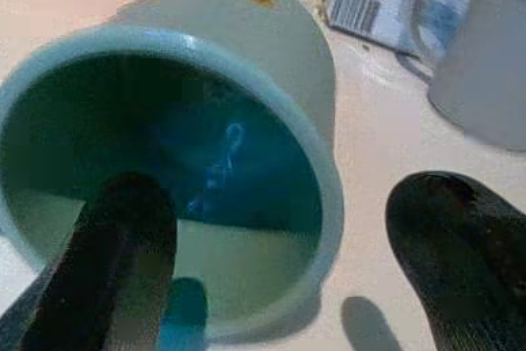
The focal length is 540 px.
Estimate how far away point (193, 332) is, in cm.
15.1
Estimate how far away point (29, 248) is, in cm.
13.7
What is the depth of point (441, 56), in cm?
35.7
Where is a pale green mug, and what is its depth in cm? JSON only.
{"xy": [190, 58], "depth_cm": 9.9}
